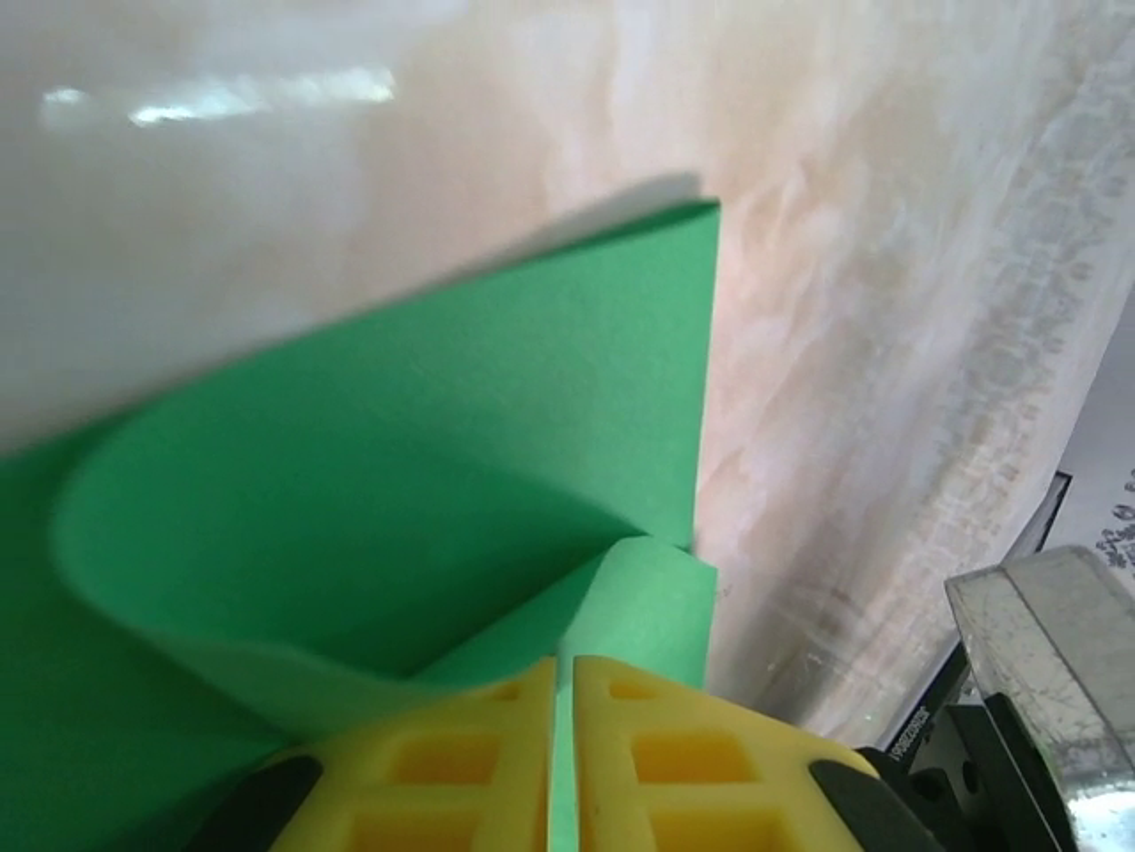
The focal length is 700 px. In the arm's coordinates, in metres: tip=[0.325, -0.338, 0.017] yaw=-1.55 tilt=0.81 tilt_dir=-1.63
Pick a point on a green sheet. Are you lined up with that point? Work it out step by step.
Green sheet: pixel (337, 524)
Going straight down, the gripper lands at: (562, 686)
Gap right in the picture ~ -0.025 m
Gap up in the picture ~ 0.040 m
Picture right, in the arm's axes = (cos(yaw), sin(yaw)) = (cos(-1.55), sin(-1.55)) = (0.021, -1.000)
Picture up, in the arm's axes = (-sin(yaw), cos(yaw)) = (1.000, 0.021)
Move = gap right * picture right + gap up * picture up = -0.025 * (0.021, -1.000) + 0.040 * (1.000, 0.021) = (0.039, 0.026) m
New position = tip + move = (0.325, -0.338) + (0.039, 0.026) = (0.364, -0.312) m
Distance to move = sqrt(0.039**2 + 0.026**2) = 0.047 m
Lined up (within 0.02 m)? 0.047 >= 0.02, so no
